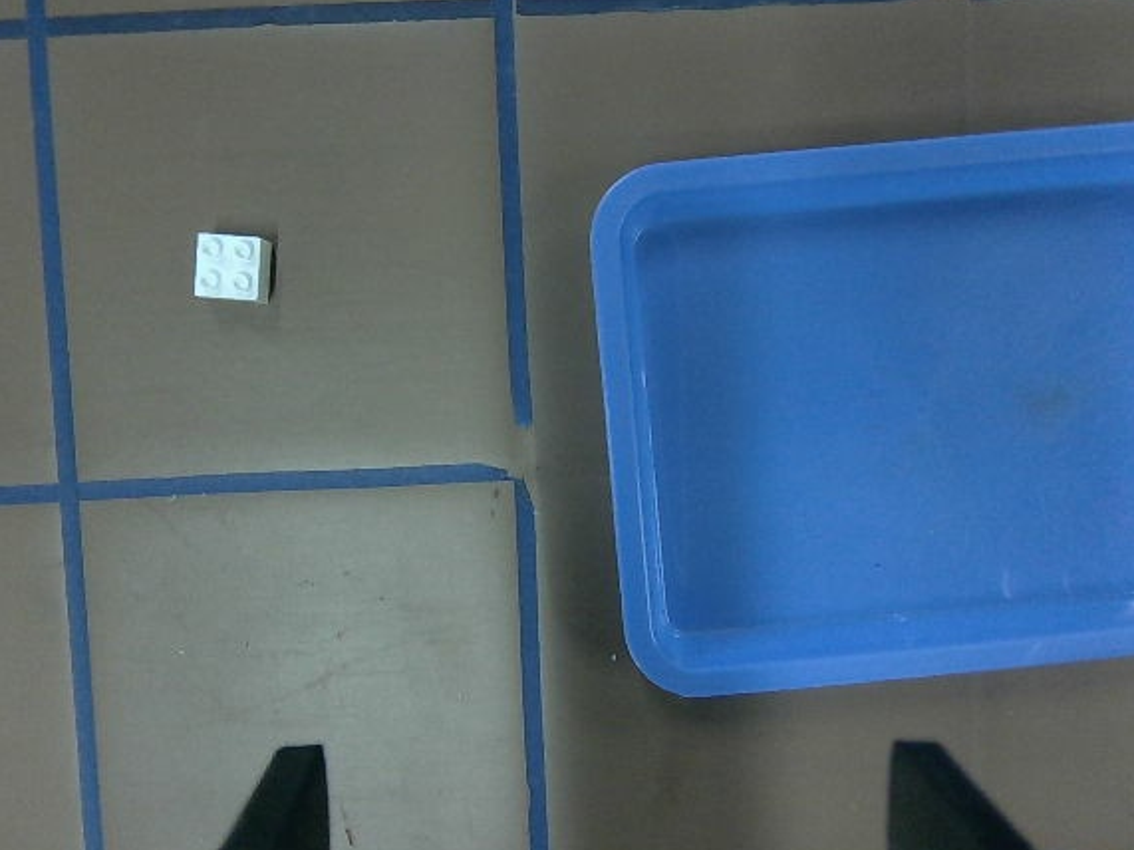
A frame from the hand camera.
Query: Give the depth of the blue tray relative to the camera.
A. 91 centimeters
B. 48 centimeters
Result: B
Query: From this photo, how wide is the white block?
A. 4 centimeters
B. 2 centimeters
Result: A
